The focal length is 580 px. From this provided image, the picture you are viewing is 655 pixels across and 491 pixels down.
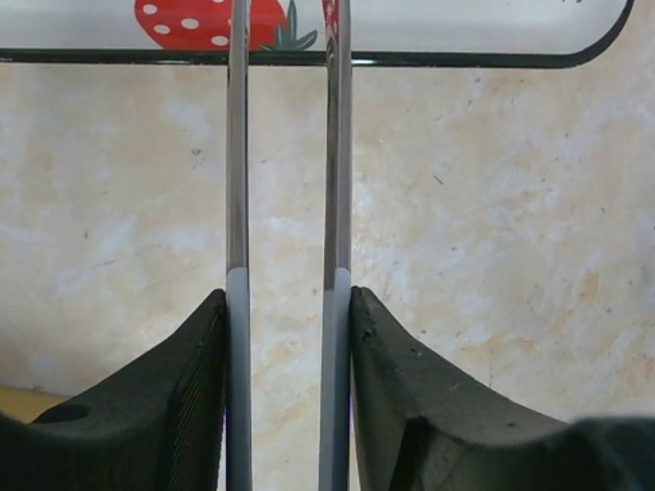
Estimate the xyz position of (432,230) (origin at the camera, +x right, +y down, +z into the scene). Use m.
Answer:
(0.056, -0.008, 0.320)

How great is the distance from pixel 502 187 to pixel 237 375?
0.24m

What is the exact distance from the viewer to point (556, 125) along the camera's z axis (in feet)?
1.09

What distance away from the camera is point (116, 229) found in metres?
0.27

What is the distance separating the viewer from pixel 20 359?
263 mm

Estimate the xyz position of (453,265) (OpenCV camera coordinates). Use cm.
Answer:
(7.0, 1.1, 32.9)

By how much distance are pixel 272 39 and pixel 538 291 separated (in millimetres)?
213

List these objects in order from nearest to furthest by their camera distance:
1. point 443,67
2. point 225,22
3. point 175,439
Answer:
1. point 175,439
2. point 225,22
3. point 443,67

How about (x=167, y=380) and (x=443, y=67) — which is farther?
(x=443, y=67)

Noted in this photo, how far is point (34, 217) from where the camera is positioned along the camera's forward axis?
252 mm

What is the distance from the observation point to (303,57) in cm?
26.1

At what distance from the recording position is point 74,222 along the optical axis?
0.26 m

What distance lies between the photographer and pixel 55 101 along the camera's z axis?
0.24 meters

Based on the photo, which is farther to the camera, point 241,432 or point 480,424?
point 241,432

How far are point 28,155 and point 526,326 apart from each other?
28.6 centimetres

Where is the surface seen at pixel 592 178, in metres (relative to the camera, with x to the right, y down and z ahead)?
(0.154, -0.040, 0.347)

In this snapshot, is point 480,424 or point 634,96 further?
point 634,96

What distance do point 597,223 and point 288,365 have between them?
0.20 metres

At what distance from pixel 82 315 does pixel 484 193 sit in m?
0.22

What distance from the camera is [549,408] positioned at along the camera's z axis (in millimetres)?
374

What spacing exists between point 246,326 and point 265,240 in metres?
0.16

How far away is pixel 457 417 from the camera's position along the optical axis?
0.07 m

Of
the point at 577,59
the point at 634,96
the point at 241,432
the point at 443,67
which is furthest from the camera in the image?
the point at 634,96
